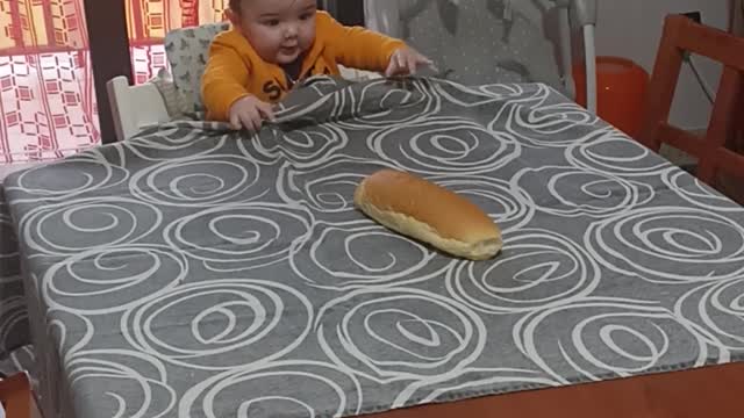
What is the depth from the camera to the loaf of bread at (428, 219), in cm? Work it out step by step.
Edge pixels: (359, 182), (502, 246)
Real span across the view ≈ 18.2 cm
Apparent span = √((502 - 359)² + (246 - 182)²) = 157 px
Focal length ≈ 1050 px
Distance = focal length × real span / apparent span = 1050 × 18.2 / 157 = 121.7 cm
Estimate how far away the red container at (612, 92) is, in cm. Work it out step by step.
Edge pixels: (625, 58), (625, 133)
Real span across the view ≈ 17.3 cm
Apparent span = 133 - 58 = 75 px
Distance = focal length × real span / apparent span = 1050 × 17.3 / 75 = 242.2 cm
